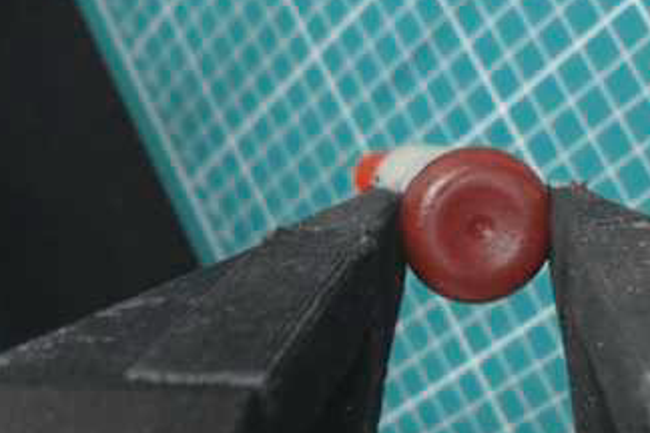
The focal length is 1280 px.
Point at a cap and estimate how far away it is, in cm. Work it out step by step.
Pixel: (478, 229)
Edges: (475, 149), (475, 301)
Size in pixels = 301 - 149 = 152 px
True size: about 1.8 cm
Depth = focal length * true size / size in pixels = 1280 * 1.8 / 152 = 15.2 cm
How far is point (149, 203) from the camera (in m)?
0.43
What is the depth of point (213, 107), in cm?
40.2
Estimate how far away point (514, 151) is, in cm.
32.3
